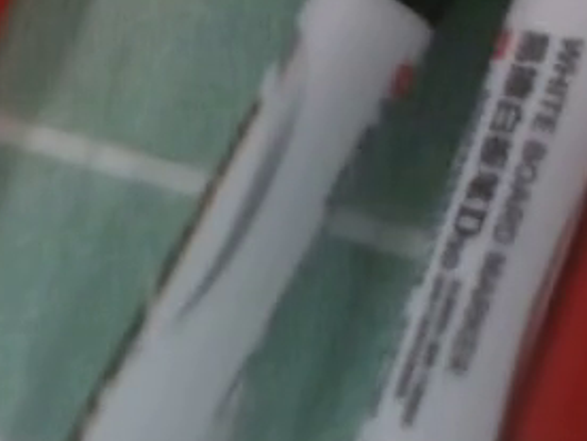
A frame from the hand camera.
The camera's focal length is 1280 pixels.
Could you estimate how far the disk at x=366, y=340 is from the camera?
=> Not in view.
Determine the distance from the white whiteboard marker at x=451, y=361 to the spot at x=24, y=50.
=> 7.3 centimetres.
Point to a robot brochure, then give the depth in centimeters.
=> No robot brochure in this image.
